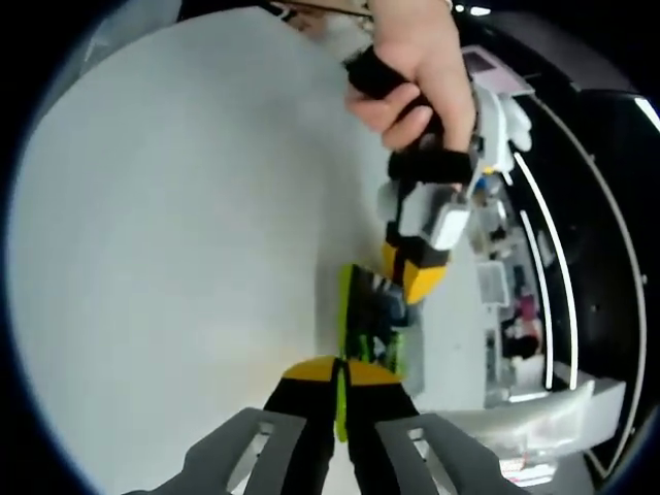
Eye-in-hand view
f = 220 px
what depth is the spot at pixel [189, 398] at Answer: about 2.4 inches
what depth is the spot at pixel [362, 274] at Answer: about 6.1 inches
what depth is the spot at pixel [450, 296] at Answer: about 14.5 inches
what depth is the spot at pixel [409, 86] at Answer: about 3.9 inches
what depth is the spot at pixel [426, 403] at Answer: about 8.3 inches
